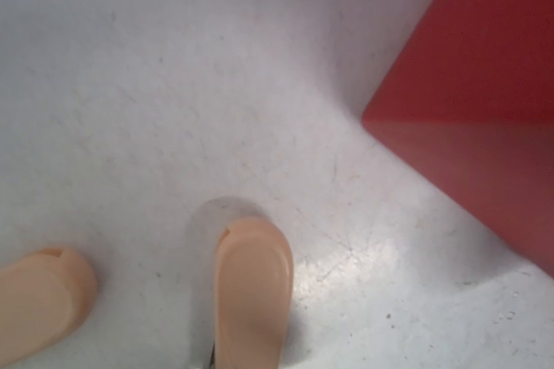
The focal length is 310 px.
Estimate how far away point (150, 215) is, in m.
0.082
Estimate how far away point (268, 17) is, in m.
0.074
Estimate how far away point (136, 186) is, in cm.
8.0
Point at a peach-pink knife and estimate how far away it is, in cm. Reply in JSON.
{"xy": [255, 301], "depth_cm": 8.4}
